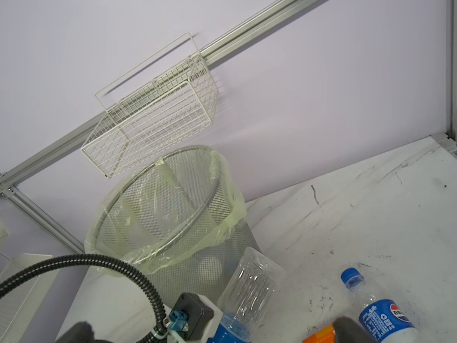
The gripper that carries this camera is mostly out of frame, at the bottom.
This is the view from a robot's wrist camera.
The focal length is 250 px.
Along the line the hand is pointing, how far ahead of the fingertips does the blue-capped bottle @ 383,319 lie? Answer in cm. 17.0
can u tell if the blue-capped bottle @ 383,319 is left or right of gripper right
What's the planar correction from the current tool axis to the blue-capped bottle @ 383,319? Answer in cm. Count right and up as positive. (24.1, -22.0)
